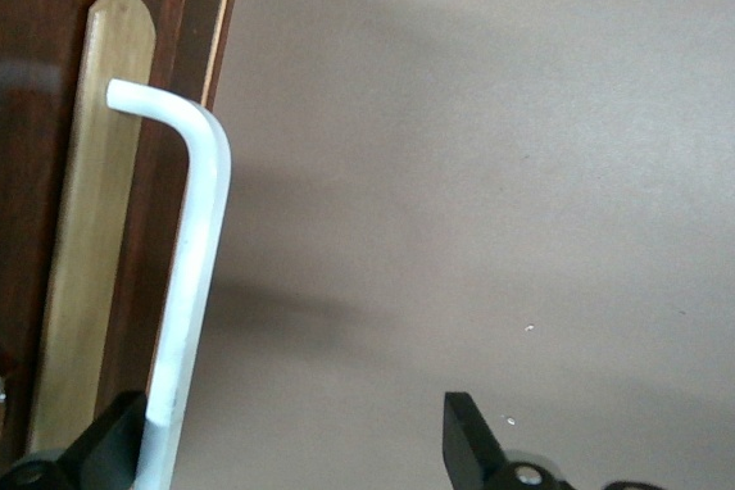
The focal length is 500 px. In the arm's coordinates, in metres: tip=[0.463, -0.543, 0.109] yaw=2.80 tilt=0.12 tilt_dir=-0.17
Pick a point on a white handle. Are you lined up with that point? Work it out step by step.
White handle: pixel (209, 173)
Spot straight below the gripper: (336, 316)
Offset right in the image ≈ -0.013 m
Offset up in the image ≈ 0.081 m
Image right, in the arm's axes = (cos(yaw), sin(yaw)) = (cos(2.80), sin(2.80)) = (-0.942, 0.335)
Image up, in the arm's axes = (-sin(yaw), cos(yaw)) = (-0.335, -0.942)
Move = offset right × image right + offset up × image up = -0.013 × (-0.942, 0.335) + 0.081 × (-0.335, -0.942) = (-0.015, -0.081) m
Target = tip + move = (0.463, -0.543) + (-0.015, -0.081) = (0.448, -0.624) m
Length of the move = √((-0.015)² + (-0.081)²) = 0.082 m
Lined up (within 0.02 m)? 0.082 ≥ 0.02, so no
